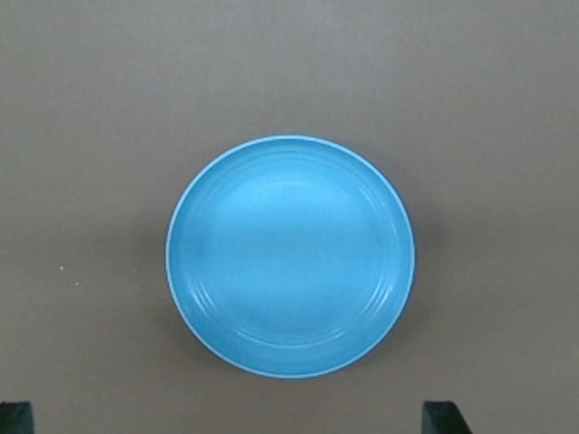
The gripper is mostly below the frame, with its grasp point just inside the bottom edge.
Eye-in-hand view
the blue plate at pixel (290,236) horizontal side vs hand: right
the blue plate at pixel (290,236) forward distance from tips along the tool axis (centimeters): 37.4
